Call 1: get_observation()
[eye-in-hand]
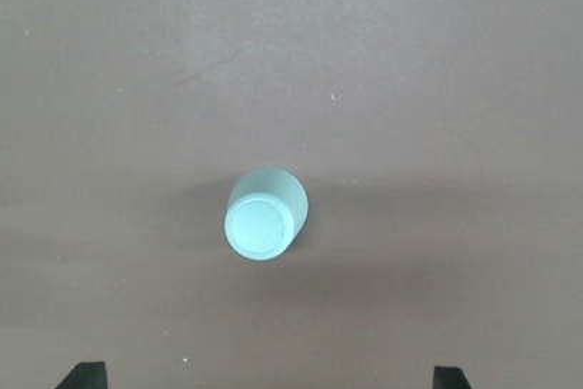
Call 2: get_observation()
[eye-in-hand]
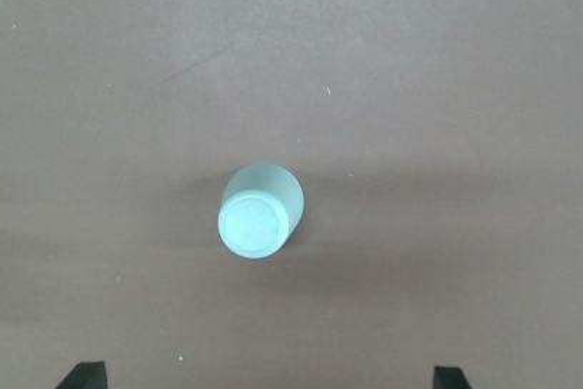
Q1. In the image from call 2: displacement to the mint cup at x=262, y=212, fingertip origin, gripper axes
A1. left by 1.0 inches; up by 0.1 inches; forward by 10.7 inches

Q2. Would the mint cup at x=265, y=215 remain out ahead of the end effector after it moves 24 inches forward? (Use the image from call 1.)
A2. no

